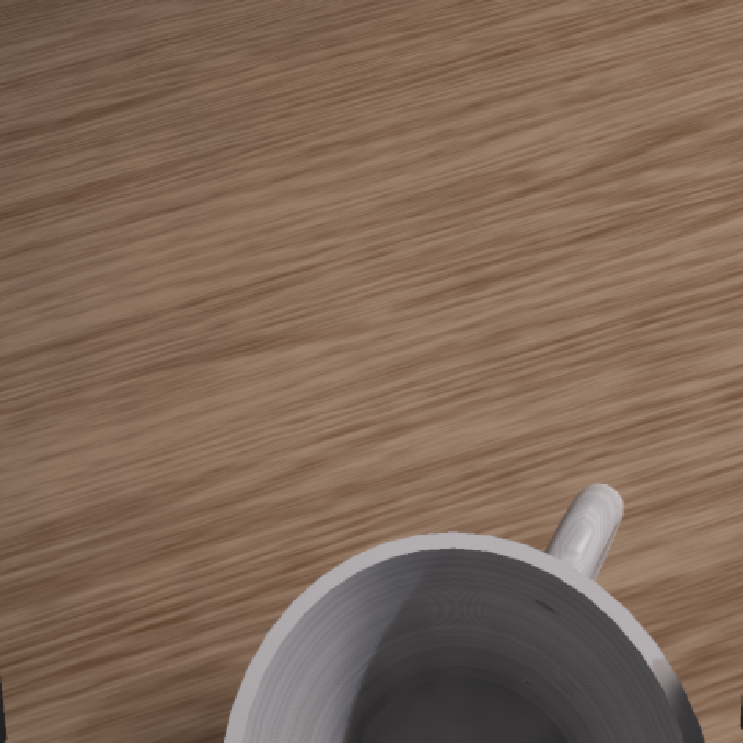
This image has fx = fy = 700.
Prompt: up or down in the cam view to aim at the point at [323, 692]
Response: down

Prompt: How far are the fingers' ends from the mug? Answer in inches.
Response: 3 inches

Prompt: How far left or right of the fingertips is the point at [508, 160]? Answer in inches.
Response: right 3 inches

